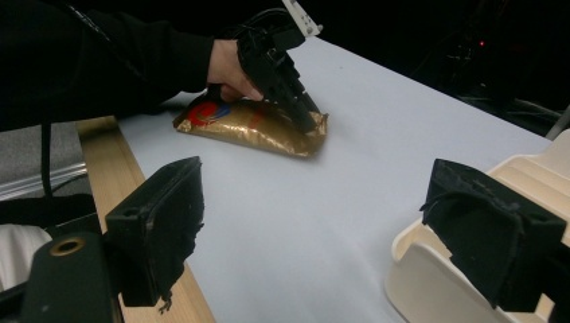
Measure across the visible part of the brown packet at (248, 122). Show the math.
Actual span ≈ 20.0 cm
Opposite edges: (184, 109), (324, 138)
Span in pixels = √((324 - 184)² + (138 - 109)²) = 143 px
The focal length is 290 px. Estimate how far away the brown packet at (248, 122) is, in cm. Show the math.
Distance from the camera = focal length · actual span / span in pixels = 290 · 20.0 / 143 = 40.6 cm
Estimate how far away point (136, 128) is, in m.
0.400
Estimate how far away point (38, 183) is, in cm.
109.0
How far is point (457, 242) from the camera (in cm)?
8.3
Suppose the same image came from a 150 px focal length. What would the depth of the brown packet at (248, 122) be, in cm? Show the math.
Distance from the camera = focal length · actual span / span in pixels = 150 · 20.0 / 143 = 21.0 cm
